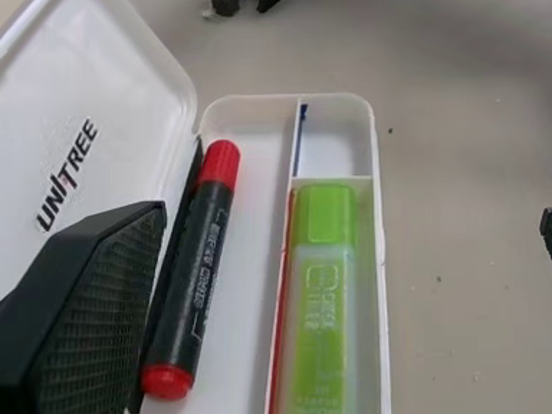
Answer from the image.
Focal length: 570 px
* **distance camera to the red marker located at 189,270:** 20 cm
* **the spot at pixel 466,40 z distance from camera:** 32 cm
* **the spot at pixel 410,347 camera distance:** 19 cm
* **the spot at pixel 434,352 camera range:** 19 cm
